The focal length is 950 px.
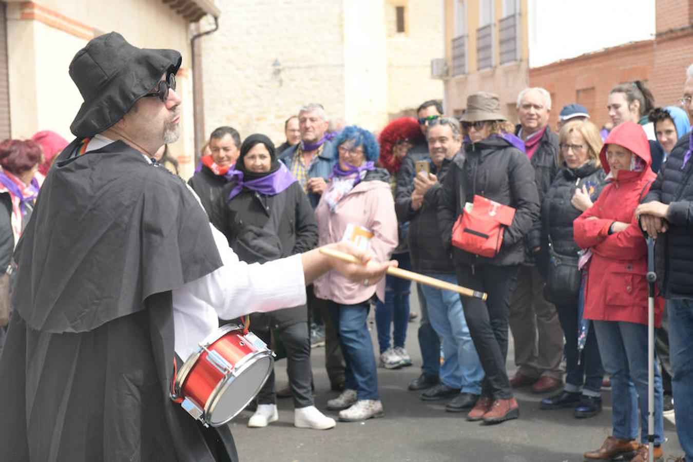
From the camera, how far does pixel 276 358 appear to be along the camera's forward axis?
7.07 m

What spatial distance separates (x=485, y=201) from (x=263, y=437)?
2.15m

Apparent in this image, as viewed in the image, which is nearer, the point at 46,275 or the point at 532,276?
the point at 46,275

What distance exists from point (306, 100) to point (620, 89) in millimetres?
27692

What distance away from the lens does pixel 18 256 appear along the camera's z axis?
3137mm

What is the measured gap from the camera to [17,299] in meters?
3.01

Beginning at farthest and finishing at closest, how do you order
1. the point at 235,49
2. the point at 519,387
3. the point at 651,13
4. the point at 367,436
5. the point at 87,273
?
the point at 235,49 → the point at 651,13 → the point at 519,387 → the point at 367,436 → the point at 87,273

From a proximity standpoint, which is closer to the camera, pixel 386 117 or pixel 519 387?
pixel 519 387

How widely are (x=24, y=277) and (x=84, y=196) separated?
1.36 feet

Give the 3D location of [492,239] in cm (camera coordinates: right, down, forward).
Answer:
(95, 6, 620)

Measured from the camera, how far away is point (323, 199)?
7.10 meters

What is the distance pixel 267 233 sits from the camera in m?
6.58

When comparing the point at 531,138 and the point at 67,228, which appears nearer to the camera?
the point at 67,228

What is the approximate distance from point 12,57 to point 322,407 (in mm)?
6002

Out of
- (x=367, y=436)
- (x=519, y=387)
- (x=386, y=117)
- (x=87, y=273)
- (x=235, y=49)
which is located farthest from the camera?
(x=386, y=117)

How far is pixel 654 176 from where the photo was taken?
216 inches

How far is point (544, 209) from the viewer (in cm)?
655

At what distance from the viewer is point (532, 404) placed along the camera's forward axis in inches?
268

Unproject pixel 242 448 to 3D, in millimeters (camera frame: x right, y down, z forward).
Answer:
(-663, 1389, 6062)

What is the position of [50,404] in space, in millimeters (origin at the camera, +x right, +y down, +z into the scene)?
(-879, 514, 2824)

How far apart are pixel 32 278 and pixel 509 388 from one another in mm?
4167

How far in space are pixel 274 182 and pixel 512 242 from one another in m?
1.72

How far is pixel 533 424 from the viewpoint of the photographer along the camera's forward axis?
6301mm
